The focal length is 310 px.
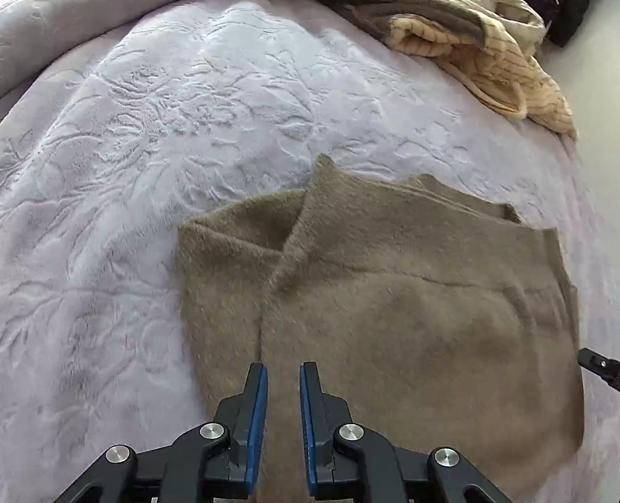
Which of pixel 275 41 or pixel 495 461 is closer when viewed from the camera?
pixel 495 461

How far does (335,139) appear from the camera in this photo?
229 mm

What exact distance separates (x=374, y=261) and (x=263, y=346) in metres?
0.09

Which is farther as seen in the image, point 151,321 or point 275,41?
point 275,41

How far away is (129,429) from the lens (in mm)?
114

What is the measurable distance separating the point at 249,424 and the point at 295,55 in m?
0.30

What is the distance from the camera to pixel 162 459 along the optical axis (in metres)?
0.06

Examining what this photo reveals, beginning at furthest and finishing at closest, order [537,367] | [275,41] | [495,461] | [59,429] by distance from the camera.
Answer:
[275,41], [537,367], [495,461], [59,429]

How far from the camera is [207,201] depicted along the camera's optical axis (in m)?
0.17

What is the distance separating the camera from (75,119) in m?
0.16

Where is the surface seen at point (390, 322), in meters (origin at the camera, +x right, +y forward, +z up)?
(0.049, 0.179, -0.042)

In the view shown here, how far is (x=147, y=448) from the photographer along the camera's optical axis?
0.372ft

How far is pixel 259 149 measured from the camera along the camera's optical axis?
201 millimetres

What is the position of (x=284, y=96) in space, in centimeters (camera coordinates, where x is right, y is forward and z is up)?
(-1.8, 23.1, 12.9)

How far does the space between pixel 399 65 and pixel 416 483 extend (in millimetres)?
392

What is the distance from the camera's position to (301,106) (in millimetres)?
233

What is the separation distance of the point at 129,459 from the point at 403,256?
0.625ft

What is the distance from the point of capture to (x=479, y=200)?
10.57 inches

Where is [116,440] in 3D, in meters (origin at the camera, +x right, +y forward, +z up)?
(-0.095, 0.109, -0.091)

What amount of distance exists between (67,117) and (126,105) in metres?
0.05

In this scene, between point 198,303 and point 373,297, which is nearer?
point 198,303

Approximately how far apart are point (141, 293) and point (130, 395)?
5.3cm

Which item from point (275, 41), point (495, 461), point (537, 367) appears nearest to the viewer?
point (495, 461)
